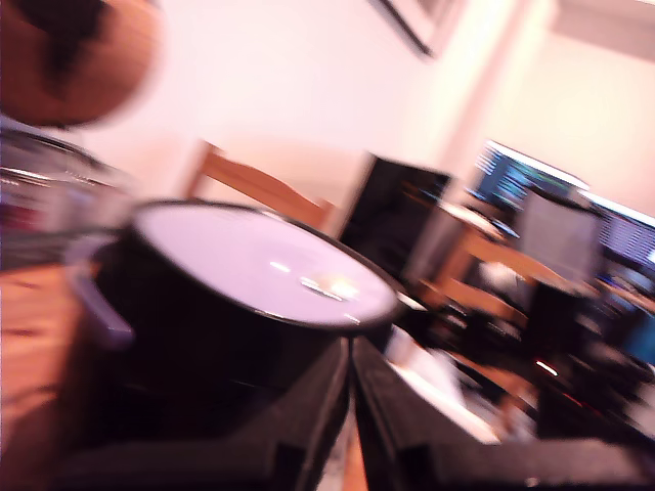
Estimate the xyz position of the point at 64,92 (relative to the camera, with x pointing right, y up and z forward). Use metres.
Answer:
(-0.391, 0.223, 0.684)

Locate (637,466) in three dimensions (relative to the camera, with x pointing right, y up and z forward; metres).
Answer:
(0.035, -0.026, 0.053)

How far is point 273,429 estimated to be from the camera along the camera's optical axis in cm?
8.4

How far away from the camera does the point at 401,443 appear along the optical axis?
77 mm

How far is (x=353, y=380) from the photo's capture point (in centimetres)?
11.5

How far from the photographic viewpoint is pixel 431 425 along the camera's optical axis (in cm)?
8.4

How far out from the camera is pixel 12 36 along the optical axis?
2.039 feet

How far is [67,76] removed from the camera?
0.673m

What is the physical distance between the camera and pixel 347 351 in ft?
0.396

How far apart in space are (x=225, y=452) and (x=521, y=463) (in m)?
0.035

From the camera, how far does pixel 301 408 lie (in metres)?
0.091
